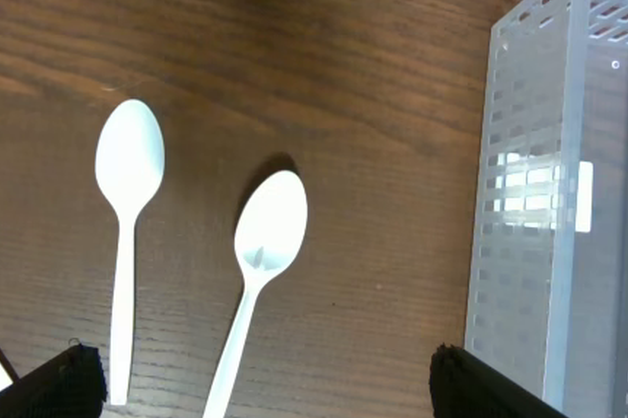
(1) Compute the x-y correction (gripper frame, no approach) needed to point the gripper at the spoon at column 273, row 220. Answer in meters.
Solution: Right by 0.007 m, down by 0.053 m
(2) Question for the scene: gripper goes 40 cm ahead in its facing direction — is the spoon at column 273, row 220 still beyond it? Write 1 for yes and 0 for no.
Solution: 0
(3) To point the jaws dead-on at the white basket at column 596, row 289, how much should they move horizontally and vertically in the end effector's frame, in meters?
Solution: Right by 0.218 m, down by 0.110 m
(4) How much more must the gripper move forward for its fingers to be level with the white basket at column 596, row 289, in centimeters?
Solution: 17.9 cm
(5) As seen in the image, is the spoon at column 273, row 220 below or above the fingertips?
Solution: Above
